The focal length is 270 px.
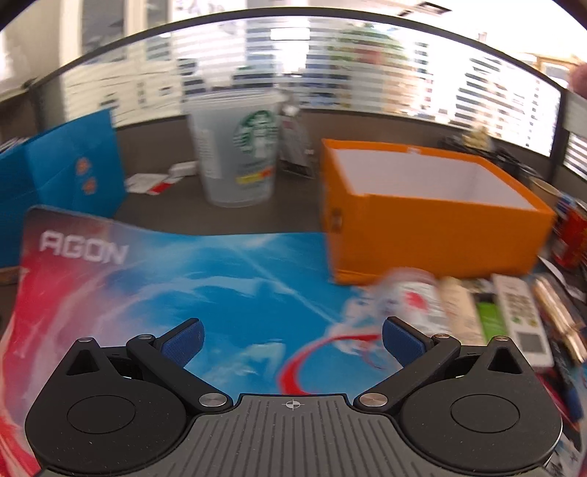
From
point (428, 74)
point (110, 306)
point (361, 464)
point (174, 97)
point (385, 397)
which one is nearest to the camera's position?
point (361, 464)

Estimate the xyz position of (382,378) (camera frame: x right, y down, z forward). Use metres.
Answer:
(0.072, 0.103, 0.200)

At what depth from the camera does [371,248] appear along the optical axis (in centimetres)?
25.5

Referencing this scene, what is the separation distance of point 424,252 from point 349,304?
93mm

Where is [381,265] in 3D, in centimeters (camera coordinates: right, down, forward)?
(8.7, 1.2, 26.7)

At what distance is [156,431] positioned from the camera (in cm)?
4.5

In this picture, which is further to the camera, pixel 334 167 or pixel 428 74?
pixel 428 74

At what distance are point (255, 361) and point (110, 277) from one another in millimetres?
221

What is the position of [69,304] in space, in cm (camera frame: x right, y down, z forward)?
(-27.5, 6.2, 24.6)

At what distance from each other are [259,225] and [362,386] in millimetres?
260

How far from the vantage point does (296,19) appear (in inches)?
15.12

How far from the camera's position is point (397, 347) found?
113mm

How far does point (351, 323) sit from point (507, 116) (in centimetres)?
63.9

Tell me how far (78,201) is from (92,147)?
10.4 centimetres

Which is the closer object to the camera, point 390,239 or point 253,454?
point 253,454

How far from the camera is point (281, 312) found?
10.18 inches

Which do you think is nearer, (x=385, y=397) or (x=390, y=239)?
(x=385, y=397)

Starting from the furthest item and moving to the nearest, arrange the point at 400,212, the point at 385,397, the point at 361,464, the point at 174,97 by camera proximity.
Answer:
the point at 174,97 > the point at 400,212 > the point at 385,397 > the point at 361,464

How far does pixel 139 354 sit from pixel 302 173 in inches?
19.39

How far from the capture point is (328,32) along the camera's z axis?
40.0 cm

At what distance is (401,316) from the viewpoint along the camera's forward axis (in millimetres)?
191

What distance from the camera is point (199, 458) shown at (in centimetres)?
4.0

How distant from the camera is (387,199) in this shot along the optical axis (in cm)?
22.6
